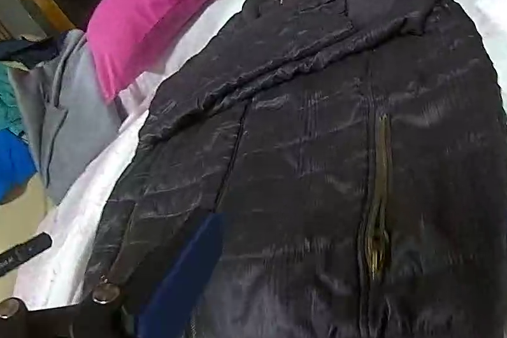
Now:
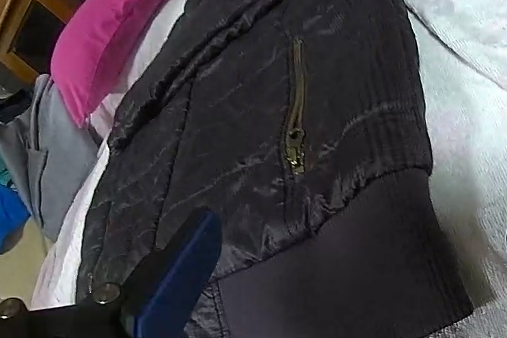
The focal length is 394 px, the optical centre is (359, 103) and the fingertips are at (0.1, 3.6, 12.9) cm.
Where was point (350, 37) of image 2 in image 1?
[448, 144]
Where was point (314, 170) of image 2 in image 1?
[397, 285]
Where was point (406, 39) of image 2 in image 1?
out of view
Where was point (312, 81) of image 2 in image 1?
[398, 176]
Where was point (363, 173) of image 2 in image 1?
[455, 315]
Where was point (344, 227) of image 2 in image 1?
out of view
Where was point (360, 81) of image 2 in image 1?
[456, 205]
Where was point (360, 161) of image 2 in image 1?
[452, 300]
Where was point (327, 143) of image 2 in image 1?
[416, 263]
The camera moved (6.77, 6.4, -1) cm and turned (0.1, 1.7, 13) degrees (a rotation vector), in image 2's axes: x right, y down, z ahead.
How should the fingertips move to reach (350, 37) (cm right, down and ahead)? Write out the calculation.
In image 1: (448, 144)
Lens distortion: small
Corrected for the turn = (448, 144) rotated by (-0.1, -1.7, -13) degrees = (443, 125)
Shift in x = 443 - 350 = 93 px
Pixels from centre = 443 - 359 = 84 px
Depth = (focal length * move right - pixels from centre * move ahead) / shift = (394 * 6.77 - 84 * (-1)) / 93 = (2667.38 - (-84)) / 93 = 2751.38 / 93 = 29.6 cm
Right of the camera = (x - centre x) * depth / focal length = (350 - 359) * 29.6 / 394 = -0.7 cm
Down from the camera = (y - centre y) * depth / focal length = (37 - 103) * 29.6 / 394 = -5.0 cm
Offset = (right, down, depth) - fingertips = (-0.7, -5.0, 29.6) - (0.1, 3.6, 12.9) = (-0.8, -8.6, 16.7) cm
If I closed now, would that point be between the fingertips? no
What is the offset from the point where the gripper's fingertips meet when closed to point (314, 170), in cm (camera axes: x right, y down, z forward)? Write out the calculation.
In image 1: (397, 285)
Lens distortion: large, but it has little effect on this depth
Corrected for the turn = (397, 285) rotated by (-0.1, -1.7, -13) degrees = (425, 273)
Shift in x = 425 - 314 = 111 px
Pixels from centre = 425 - 359 = 66 px
Depth = (focal length * move right - pixels from centre * move ahead) / shift = (394 * 6.77 - 66 * (-1)) / 111 = (2667.38 - (-66)) / 111 = 2733.38 / 111 = 24.6 cm
Right of the camera = (x - centre x) * depth / focal length = (314 - 359) * 24.6 / 394 = -2.8 cm
Down from the camera = (y - centre y) * depth / focal length = (170 - 103) * 24.6 / 394 = 4.2 cm
Offset = (right, down, depth) - fingertips = (-2.8, 4.2, 24.6) - (0.1, 3.6, 12.9) = (-2.9, 0.6, 11.7) cm
If I closed now, would that point be between the fingertips? no
